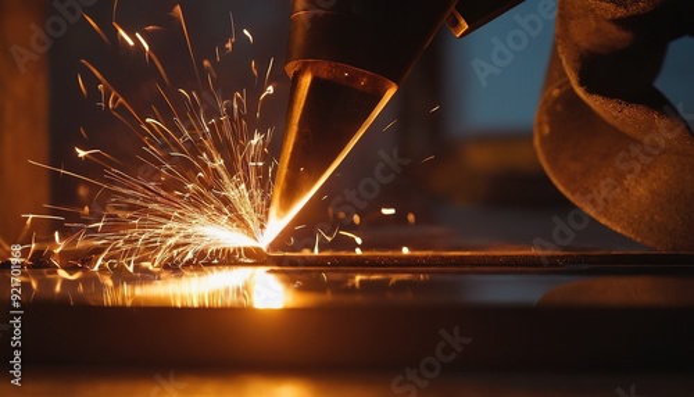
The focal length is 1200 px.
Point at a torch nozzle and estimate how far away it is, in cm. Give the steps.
Pixel: (321, 131)
Edge pixels: (264, 242), (354, 68)
Size in the image = √((354 − 264)² + (242 − 68)²) = 196 px
Physical size ≈ 6.0 cm
Depth = focal length × physical size / size in the image = 1200 × 6.0 / 196 = 36.7 cm
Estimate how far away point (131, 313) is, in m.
0.347
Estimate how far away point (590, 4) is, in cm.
41.7
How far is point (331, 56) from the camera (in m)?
0.359
